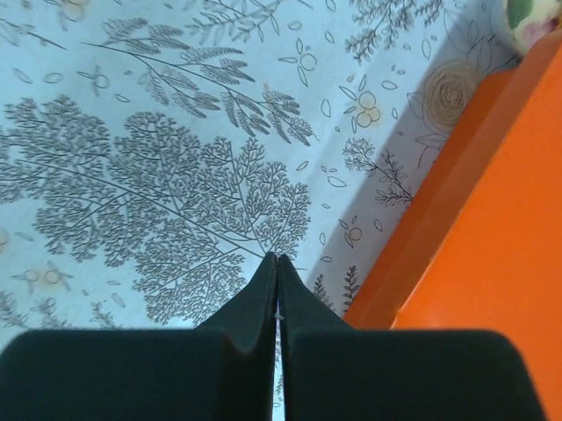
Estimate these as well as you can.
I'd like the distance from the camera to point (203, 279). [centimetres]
About 19.9 centimetres.
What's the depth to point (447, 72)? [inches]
About 8.0 inches.
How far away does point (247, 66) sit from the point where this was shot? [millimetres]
About 182 millimetres.
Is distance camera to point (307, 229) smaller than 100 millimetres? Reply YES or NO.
NO.
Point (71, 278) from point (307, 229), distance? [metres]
About 0.122 metres.
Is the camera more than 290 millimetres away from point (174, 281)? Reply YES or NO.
NO.
